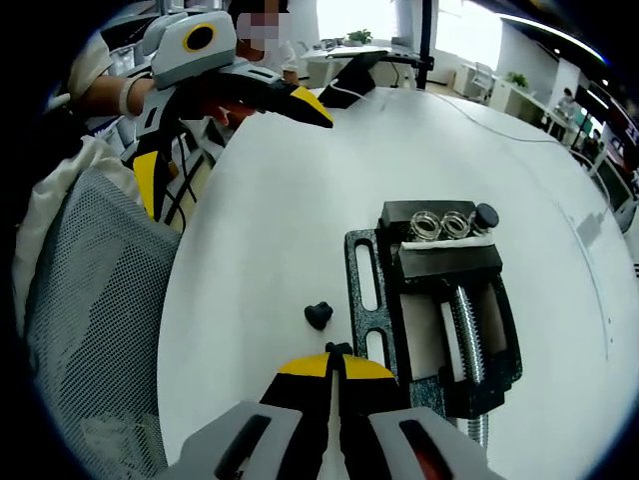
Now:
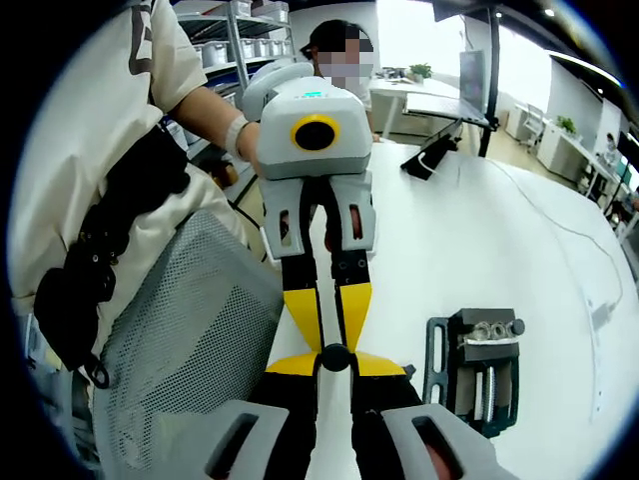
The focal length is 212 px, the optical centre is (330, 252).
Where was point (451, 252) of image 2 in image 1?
[375, 161]
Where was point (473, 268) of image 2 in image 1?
[408, 174]
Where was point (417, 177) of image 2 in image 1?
[338, 108]
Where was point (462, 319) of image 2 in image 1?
[389, 216]
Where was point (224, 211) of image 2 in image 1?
[115, 170]
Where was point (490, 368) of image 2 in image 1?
[459, 290]
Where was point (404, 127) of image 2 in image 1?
hidden
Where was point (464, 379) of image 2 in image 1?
[420, 316]
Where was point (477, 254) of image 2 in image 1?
[412, 161]
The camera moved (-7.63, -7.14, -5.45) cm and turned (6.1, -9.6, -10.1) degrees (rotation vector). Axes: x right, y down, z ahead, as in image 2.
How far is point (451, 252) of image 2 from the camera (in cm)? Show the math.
Same point in image 1: (375, 161)
Lens distortion: too large to triangulate
Depth by eye ≈ 29.2 cm
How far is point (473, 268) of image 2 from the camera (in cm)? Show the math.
Same point in image 1: (408, 174)
Lens distortion: too large to triangulate
Depth by eye ≈ 26.8 cm
